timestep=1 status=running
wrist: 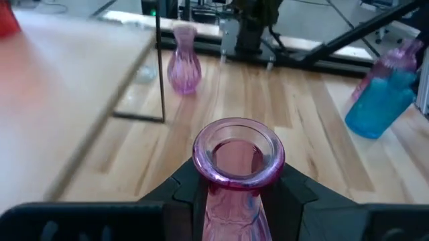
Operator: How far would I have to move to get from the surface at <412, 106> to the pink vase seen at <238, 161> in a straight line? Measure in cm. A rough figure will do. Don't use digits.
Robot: Fifty-five centimetres
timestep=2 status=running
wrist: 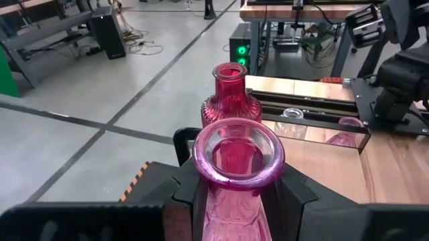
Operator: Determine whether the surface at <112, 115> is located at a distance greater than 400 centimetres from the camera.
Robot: No
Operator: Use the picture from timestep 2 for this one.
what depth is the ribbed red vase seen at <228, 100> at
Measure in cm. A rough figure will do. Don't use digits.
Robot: Nineteen centimetres
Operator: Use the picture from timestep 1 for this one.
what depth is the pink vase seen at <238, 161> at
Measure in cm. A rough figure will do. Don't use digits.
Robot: Nine centimetres
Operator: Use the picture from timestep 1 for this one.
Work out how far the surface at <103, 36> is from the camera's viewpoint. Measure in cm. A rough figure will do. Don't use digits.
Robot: Twenty-two centimetres
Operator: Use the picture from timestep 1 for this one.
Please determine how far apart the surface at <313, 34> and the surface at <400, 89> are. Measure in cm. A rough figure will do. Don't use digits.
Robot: Three hundred eleven centimetres
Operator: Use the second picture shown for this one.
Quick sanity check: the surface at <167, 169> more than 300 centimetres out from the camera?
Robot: No
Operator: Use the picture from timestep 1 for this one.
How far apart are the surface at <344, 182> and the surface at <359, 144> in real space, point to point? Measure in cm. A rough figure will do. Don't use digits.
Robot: Nine centimetres
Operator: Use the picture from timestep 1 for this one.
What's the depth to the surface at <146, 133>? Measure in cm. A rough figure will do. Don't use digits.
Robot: Thirty-two centimetres
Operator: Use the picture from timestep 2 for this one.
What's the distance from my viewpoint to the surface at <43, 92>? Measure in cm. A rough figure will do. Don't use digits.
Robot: Two hundred fifty centimetres
